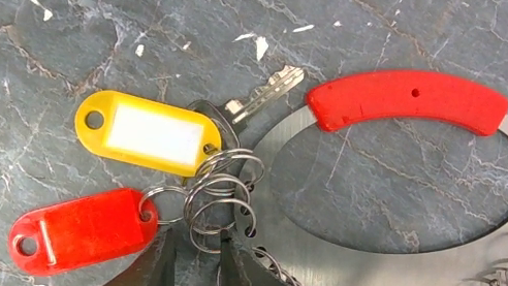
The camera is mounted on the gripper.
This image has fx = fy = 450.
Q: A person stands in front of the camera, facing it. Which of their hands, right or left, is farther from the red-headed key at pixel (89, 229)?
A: left
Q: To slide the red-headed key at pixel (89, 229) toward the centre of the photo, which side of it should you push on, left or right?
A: left
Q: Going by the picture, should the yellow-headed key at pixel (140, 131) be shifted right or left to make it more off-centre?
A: left
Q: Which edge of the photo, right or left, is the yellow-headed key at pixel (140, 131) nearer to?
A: left
